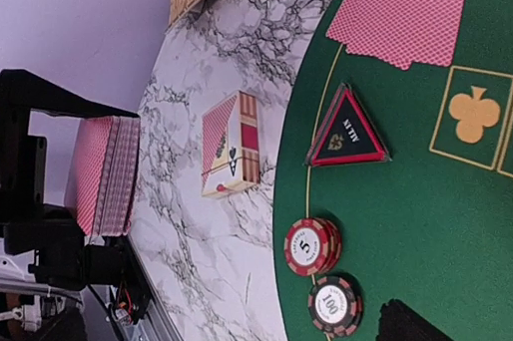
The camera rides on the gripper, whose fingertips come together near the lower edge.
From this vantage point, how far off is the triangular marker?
Roughly 0.228 meters.
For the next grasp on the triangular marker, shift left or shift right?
Right.
